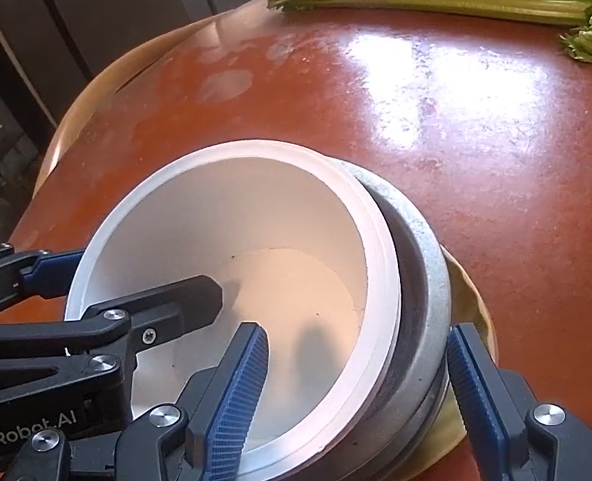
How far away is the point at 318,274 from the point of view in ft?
0.513

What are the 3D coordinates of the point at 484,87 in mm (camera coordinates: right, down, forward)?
(145, -120, 294)

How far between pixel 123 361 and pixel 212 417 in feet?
0.111

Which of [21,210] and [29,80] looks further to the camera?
[21,210]

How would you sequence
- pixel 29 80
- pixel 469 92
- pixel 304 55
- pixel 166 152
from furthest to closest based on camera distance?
pixel 29 80, pixel 304 55, pixel 166 152, pixel 469 92

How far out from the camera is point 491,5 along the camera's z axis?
13.57 inches

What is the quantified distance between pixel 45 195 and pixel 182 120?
0.529 ft

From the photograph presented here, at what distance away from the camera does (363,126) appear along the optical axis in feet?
0.989

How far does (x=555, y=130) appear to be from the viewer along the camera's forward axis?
0.249 metres

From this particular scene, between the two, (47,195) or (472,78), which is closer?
(472,78)

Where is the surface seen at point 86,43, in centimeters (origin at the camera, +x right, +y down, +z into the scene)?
(-58.7, -51.3, 96.3)

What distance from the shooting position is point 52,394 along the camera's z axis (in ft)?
0.263

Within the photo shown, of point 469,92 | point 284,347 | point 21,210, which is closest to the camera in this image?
point 284,347

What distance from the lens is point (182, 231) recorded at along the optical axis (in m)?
0.156

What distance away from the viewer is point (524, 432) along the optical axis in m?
0.068

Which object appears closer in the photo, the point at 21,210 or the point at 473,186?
the point at 473,186

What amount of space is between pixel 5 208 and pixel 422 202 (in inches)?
64.88

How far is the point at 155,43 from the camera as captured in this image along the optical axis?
24.87 inches

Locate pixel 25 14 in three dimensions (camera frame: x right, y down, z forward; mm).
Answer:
(-851, -650, 965)

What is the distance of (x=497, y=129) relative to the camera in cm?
26.4

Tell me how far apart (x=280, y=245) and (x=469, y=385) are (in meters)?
0.093

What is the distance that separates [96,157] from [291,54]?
0.720 ft

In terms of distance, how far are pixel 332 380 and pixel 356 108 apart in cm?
23.6
